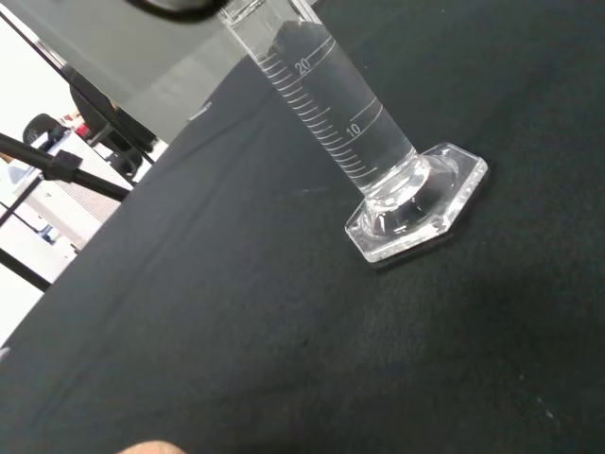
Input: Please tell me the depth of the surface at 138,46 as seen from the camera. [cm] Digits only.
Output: 197.5
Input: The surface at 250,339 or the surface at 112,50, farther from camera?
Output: surface at 112,50
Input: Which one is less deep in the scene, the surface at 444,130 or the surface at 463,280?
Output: surface at 463,280
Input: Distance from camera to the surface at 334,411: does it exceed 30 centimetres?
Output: No.
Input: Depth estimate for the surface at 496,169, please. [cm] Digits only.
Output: 21.3
